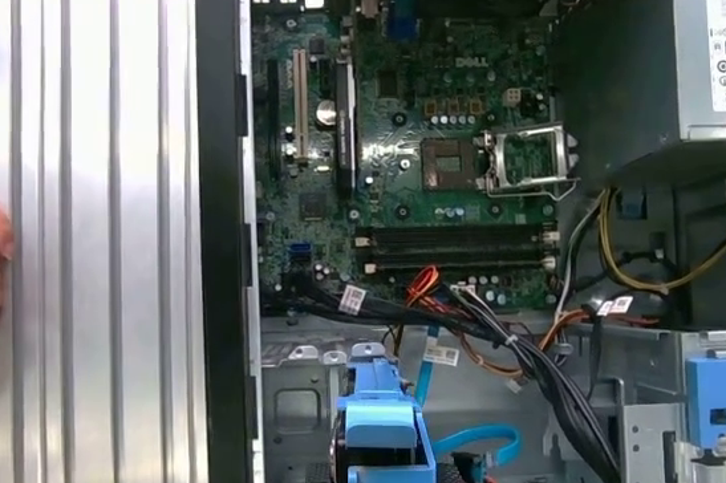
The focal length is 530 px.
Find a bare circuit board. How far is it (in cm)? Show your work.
Position in the image: (414, 207)
Opposite edges: (404, 41), (404, 285)
Apparent size = 285 - 41 = 244 px
True size ≈ 19.8 cm
Depth = focal length · true size / apparent size = 530 · 19.8 / 244 = 43.0 cm
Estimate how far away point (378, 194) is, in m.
0.421
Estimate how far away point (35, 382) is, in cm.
42.5
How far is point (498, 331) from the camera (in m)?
0.359
